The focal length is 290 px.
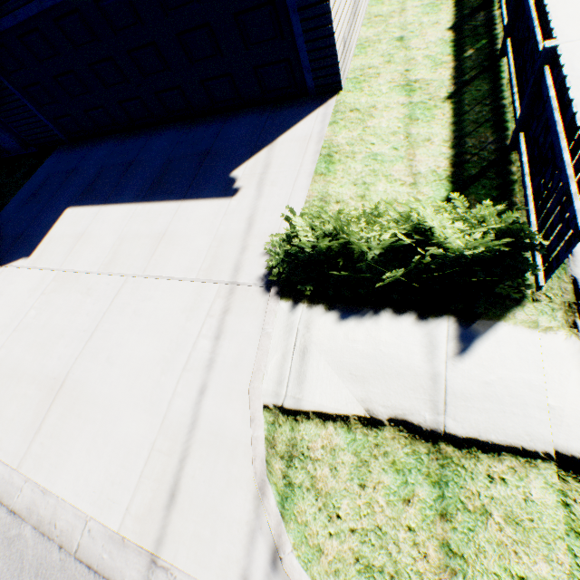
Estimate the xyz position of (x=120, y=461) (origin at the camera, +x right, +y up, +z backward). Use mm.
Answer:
(-2131, -2165, -3656)

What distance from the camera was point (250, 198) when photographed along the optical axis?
18.0 ft

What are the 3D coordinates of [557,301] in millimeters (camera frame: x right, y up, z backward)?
(2749, -116, -2977)

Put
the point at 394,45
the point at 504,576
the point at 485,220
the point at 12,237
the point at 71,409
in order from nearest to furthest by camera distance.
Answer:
1. the point at 504,576
2. the point at 485,220
3. the point at 71,409
4. the point at 394,45
5. the point at 12,237

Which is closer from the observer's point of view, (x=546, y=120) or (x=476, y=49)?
(x=546, y=120)

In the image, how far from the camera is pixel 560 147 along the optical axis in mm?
2709

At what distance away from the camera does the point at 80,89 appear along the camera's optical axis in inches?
316

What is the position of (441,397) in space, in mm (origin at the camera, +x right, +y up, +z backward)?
(1508, -1067, -2881)

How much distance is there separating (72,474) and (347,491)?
3.57 metres

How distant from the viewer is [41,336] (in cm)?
531

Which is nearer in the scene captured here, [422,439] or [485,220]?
[422,439]

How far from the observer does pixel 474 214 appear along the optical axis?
321 cm

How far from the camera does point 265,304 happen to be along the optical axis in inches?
165

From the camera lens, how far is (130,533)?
321 cm

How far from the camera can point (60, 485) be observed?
376 cm

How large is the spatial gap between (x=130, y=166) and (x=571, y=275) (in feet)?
30.0

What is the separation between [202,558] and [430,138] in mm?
6408

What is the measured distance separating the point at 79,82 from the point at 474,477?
11.6m

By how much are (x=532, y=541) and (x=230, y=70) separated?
8.79 metres

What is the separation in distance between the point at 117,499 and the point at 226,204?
4766 millimetres

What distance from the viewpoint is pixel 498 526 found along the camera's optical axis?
7.64 ft

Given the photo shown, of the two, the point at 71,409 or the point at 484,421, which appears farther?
the point at 71,409

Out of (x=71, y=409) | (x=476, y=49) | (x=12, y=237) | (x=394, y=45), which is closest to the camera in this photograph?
(x=71, y=409)
